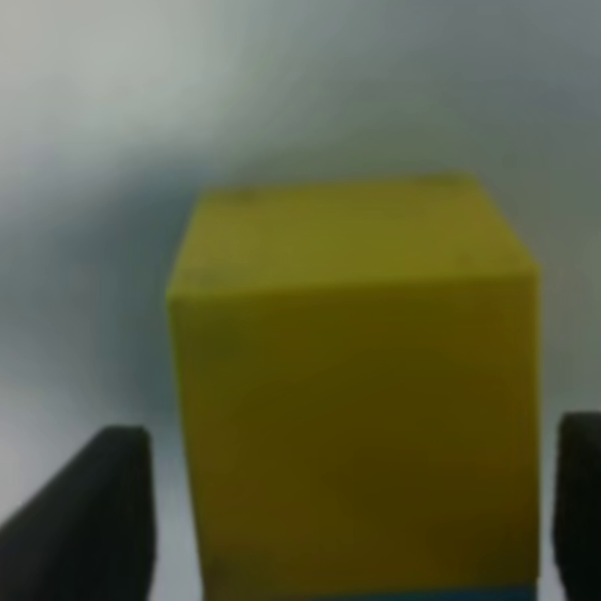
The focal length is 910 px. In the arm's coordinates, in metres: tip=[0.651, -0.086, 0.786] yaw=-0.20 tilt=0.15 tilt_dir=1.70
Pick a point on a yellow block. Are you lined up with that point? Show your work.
Yellow block: at (353, 361)
Where the gripper would land: (331, 469)
Offset right in the image ≈ 0.002 m
Offset up in the image ≈ 0.022 m
Image right, in the arm's axes = (cos(yaw), sin(yaw)) = (cos(-0.20), sin(-0.20)) = (0.980, -0.199)
Image up, in the arm's axes = (-sin(yaw), cos(yaw)) = (0.199, 0.980)
Move = offset right × image right + offset up × image up = 0.002 × (0.980, -0.199) + 0.022 × (0.199, 0.980) = (0.006, 0.021) m
Goal = tip + move = (0.651, -0.086) + (0.006, 0.021) = (0.657, -0.065) m
Length of the move = √(0.006² + 0.021²) = 0.022 m
Lined up (within 0.02 m)? 0.022 ≥ 0.02, so no
